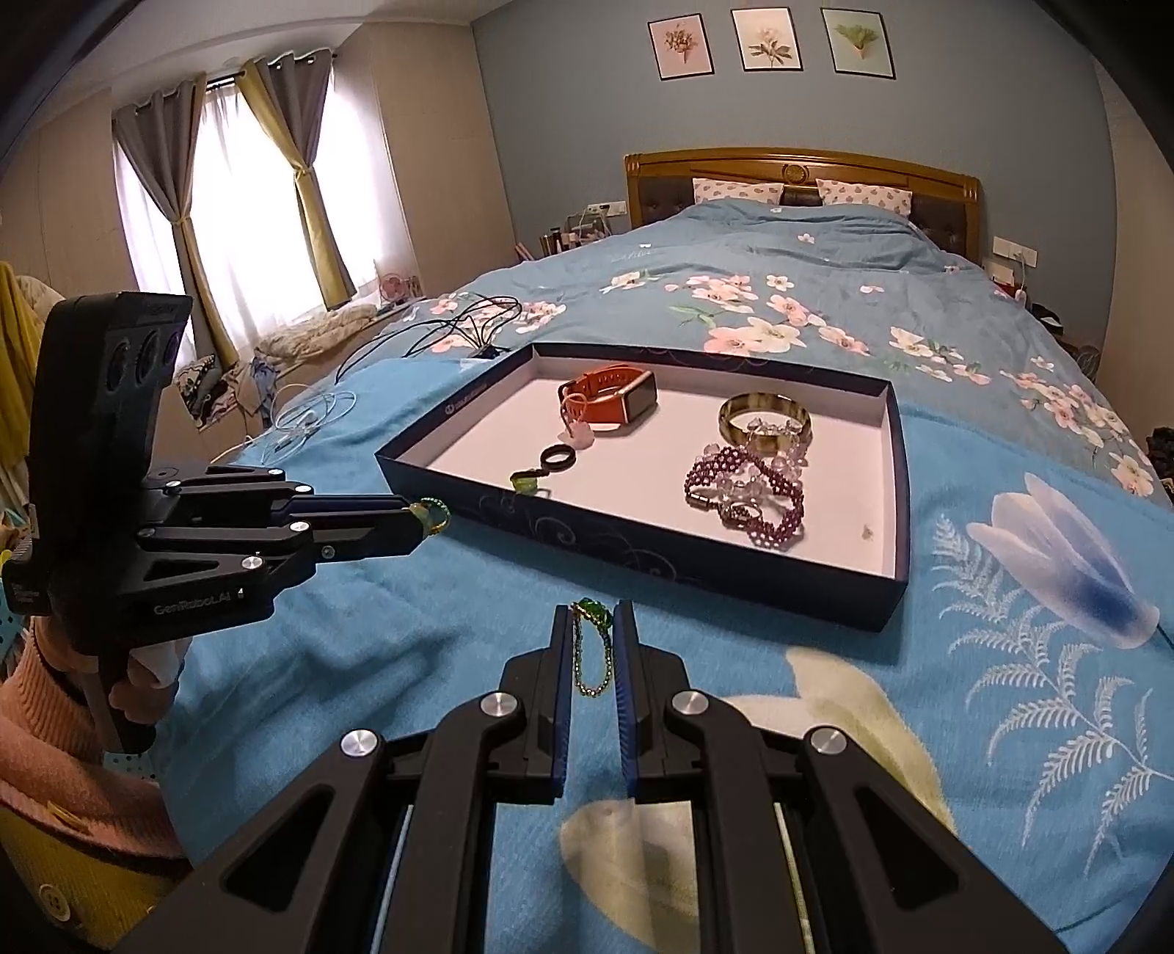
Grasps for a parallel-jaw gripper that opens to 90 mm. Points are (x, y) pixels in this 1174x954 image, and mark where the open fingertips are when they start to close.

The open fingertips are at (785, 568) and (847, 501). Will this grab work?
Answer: No

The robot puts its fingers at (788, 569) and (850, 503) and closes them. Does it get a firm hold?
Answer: No

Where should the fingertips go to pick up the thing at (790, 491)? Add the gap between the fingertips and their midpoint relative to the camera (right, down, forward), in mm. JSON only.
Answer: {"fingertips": [[705, 512], [779, 461]], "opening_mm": 62, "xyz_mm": [83, -12, 230]}

